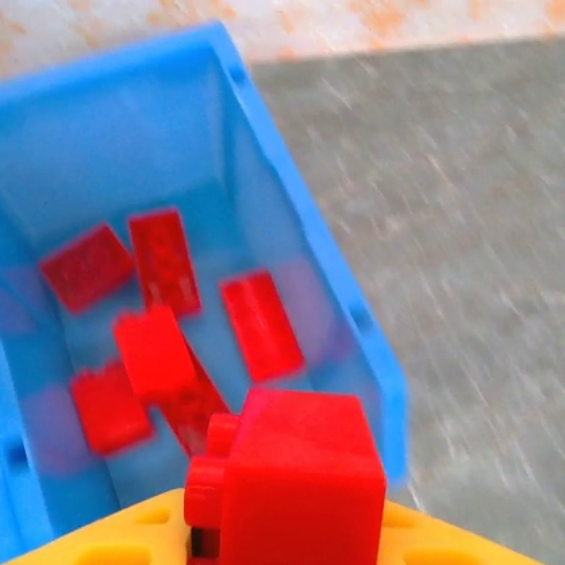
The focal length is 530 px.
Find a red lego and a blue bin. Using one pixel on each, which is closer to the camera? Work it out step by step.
Red lego: at (296, 507), depth ≈ 6.2 cm
Blue bin: at (310, 230), depth ≈ 23.0 cm
Depths: 6.2 < 23.0
Closer to the camera: red lego
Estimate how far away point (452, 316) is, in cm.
34.1
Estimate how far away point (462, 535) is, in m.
0.074
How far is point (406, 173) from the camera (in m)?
0.377
